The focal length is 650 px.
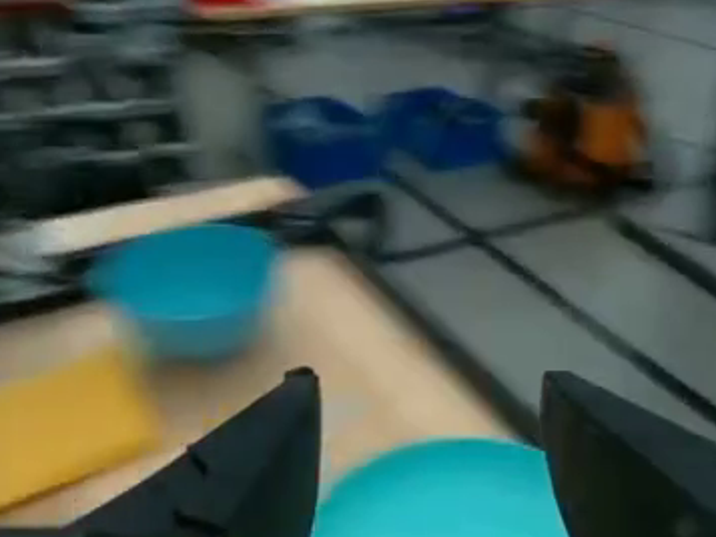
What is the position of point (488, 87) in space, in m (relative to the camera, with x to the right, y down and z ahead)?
(0.639, -0.886, 3.181)

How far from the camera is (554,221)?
8.279ft

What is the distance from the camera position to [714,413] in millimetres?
1668

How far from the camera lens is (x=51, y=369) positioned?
54.1 centimetres

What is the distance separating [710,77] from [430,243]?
2.711 meters

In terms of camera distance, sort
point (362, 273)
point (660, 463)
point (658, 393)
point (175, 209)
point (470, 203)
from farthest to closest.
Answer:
1. point (470, 203)
2. point (658, 393)
3. point (175, 209)
4. point (362, 273)
5. point (660, 463)

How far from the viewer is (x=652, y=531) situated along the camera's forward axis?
0.231 ft

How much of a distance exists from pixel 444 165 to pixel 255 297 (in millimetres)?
2482

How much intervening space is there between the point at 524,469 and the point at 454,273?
1783 mm

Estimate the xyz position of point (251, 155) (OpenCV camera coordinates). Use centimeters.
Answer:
(-46.2, -49.3, 284.8)

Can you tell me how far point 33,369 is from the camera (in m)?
0.541

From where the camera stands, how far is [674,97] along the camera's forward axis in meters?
3.635

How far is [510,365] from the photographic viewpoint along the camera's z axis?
1.801m

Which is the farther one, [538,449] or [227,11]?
[227,11]

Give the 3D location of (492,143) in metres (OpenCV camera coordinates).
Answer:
(0.614, -0.570, 2.963)

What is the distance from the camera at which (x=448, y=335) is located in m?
0.567

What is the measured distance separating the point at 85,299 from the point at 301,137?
211.0 cm

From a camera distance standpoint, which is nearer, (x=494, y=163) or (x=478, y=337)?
(x=478, y=337)

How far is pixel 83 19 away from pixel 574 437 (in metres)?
2.169

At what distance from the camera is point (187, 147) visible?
2.206 m

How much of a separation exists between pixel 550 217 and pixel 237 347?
2208 mm

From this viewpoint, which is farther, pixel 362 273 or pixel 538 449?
pixel 362 273

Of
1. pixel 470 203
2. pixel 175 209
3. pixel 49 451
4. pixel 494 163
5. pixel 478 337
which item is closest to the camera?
pixel 49 451
